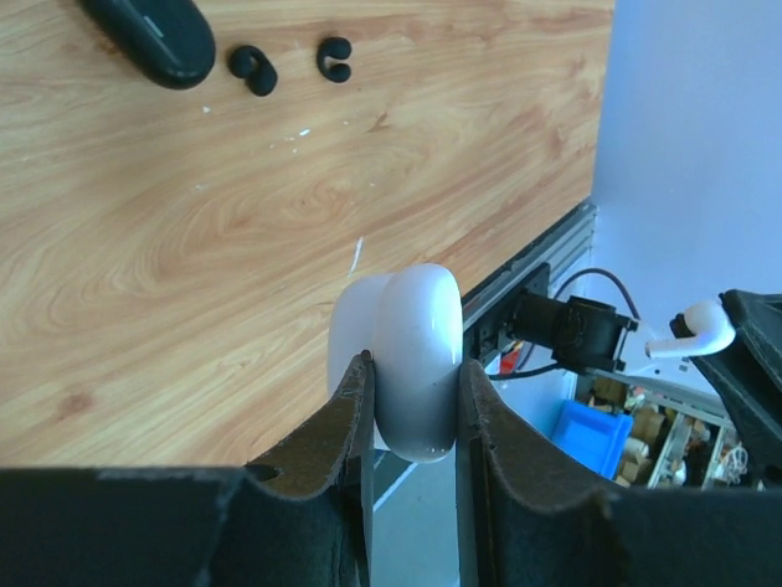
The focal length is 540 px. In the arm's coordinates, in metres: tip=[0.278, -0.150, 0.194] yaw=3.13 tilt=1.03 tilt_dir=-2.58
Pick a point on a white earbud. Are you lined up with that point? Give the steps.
White earbud: at (706, 319)
Going straight down, the gripper lands at: (353, 340)
Error right in the image ≈ 0.092 m
Error up in the image ≈ -0.004 m
Image right, in the arm's axes = (cos(yaw), sin(yaw)) = (cos(3.13), sin(3.13)) = (-1.000, 0.012)
Image up, in the arm's axes = (-sin(yaw), cos(yaw)) = (-0.012, -1.000)
Move = error right × image right + error up × image up = 0.092 × (-1.000, 0.012) + (-0.004) × (-0.012, -1.000) = (-0.092, 0.005) m
New position = tip + move = (0.278, -0.150) + (-0.092, 0.005) = (0.186, -0.145) m
Length of the move = √((-0.092)² + 0.005²) = 0.092 m
Lined up (within 0.02 m)? 0.092 ≥ 0.02, so no
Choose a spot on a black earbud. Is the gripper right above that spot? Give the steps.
Black earbud: at (333, 49)
Going straight down, the gripper lands at: (353, 340)
Error right in the image ≈ 0.153 m (measured parallel to the ground, though from here the point appears left of the landing spot)
Error up in the image ≈ 0.088 m
Image right, in the arm's axes = (cos(yaw), sin(yaw)) = (cos(3.13), sin(3.13)) = (-1.000, 0.012)
Image up, in the arm's axes = (-sin(yaw), cos(yaw)) = (-0.012, -1.000)
Move = error right × image right + error up × image up = 0.153 × (-1.000, 0.012) + 0.088 × (-0.012, -1.000) = (-0.154, -0.086) m
New position = tip + move = (0.278, -0.150) + (-0.154, -0.086) = (0.124, -0.236) m
Length of the move = √((-0.154)² + (-0.086)²) = 0.176 m
Lined up (within 0.02 m)? 0.176 ≥ 0.02, so no
